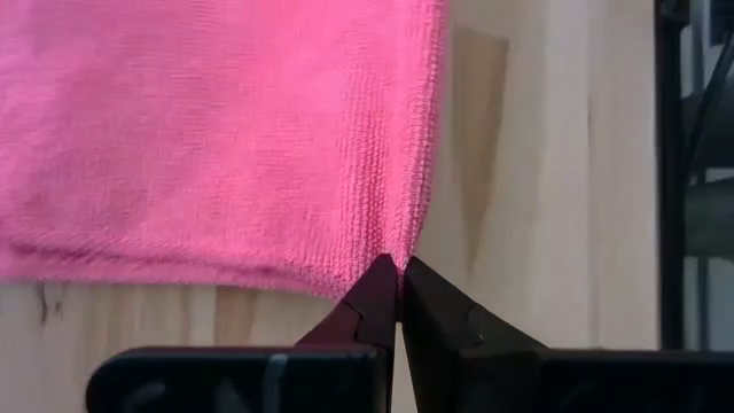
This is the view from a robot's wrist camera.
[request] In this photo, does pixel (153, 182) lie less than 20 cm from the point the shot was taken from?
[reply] Yep
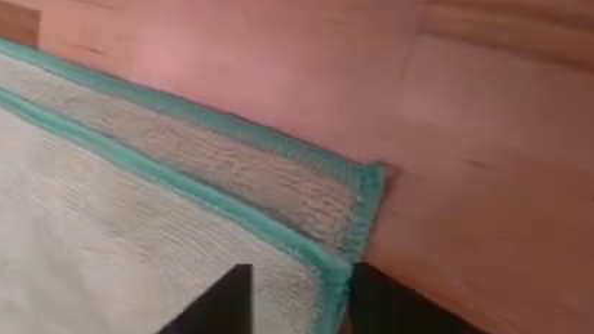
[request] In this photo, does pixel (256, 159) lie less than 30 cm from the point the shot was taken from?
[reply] Yep
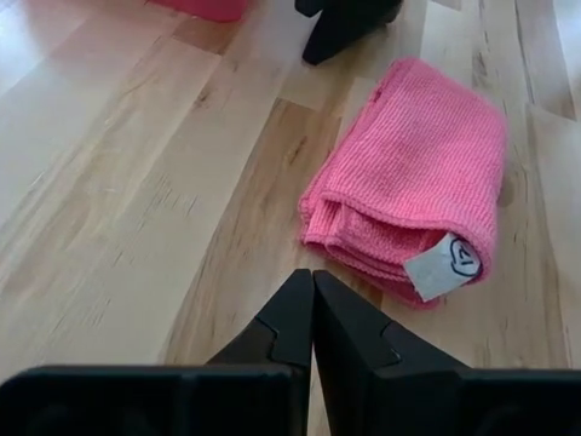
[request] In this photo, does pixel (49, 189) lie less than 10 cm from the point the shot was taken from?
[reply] Nope
